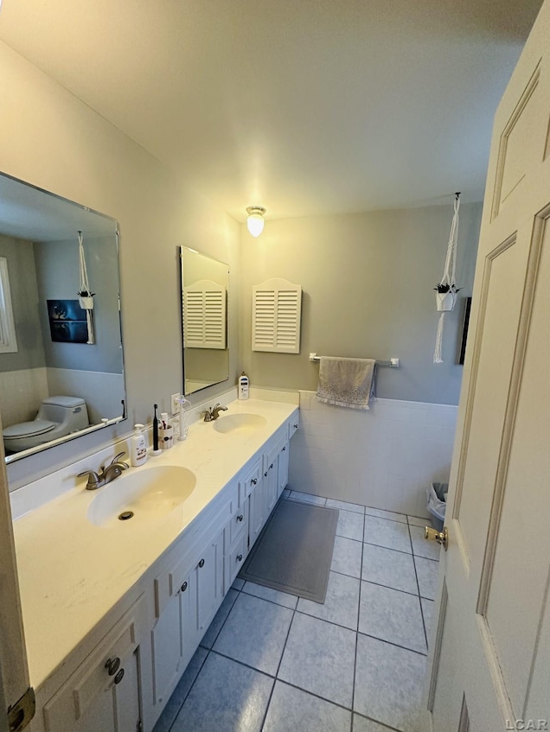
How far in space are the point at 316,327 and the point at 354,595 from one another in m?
1.78

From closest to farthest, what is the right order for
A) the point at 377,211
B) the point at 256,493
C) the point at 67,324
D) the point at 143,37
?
the point at 143,37 → the point at 67,324 → the point at 256,493 → the point at 377,211

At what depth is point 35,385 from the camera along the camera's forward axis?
1.06 metres

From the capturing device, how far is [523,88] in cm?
60

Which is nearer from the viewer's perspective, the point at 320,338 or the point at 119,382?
the point at 119,382

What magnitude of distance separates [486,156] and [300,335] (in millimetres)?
1506

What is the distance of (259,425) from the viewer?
6.99 feet

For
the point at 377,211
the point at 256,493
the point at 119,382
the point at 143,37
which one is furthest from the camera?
the point at 377,211

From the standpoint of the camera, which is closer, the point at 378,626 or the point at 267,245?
the point at 378,626

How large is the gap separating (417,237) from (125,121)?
1852 millimetres

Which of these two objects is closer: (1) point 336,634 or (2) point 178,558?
(2) point 178,558

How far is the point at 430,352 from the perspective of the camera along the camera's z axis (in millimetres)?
2110

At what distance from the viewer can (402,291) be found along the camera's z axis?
212cm

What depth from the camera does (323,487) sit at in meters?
2.52

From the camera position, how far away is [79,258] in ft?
3.86

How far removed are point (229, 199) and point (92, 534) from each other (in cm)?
199

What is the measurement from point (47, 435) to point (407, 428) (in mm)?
2228

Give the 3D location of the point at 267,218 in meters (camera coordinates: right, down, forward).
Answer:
(-0.06, -1.19, 2.31)

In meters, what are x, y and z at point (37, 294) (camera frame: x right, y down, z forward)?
(-0.87, -0.26, 1.04)

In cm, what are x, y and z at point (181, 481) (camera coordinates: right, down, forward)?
(-44, 55, 136)

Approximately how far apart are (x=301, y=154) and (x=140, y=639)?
2.01 m

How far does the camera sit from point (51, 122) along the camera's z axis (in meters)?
1.03

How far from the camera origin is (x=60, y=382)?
1.14 m
